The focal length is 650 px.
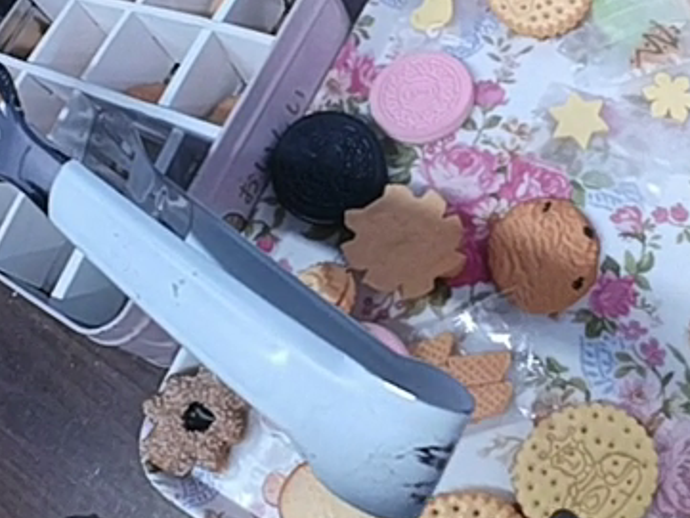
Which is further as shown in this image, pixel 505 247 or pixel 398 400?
pixel 505 247

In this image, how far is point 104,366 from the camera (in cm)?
27.7

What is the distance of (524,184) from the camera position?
242mm

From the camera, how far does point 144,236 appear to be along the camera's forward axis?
0.144 m

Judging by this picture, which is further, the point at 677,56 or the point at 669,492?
the point at 677,56

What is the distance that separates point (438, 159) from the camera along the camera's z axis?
0.256 m

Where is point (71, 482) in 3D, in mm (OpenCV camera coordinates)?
(-120, 102, 262)

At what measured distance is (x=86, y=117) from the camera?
0.852ft

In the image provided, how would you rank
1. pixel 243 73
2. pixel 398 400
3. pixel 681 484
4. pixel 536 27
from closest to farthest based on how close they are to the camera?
1. pixel 398 400
2. pixel 681 484
3. pixel 536 27
4. pixel 243 73

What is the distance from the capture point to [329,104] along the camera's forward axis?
0.271m

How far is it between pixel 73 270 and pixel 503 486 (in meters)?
0.177

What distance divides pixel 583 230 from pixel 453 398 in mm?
133

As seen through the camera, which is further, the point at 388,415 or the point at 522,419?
the point at 522,419

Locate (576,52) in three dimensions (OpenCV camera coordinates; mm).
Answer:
(98, -85, 251)

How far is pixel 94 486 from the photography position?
25.8 cm

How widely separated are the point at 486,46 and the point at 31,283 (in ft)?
0.752

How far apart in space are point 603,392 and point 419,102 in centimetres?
13.5

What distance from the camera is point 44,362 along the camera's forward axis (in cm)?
28.8

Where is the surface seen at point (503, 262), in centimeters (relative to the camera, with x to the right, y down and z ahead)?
(5.7, 0.2, 22.9)

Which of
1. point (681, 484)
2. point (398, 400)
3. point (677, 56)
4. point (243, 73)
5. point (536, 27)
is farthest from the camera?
point (243, 73)

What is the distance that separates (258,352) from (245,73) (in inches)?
7.07

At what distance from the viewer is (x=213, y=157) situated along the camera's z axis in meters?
0.226

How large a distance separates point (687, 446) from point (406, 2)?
0.721 feet
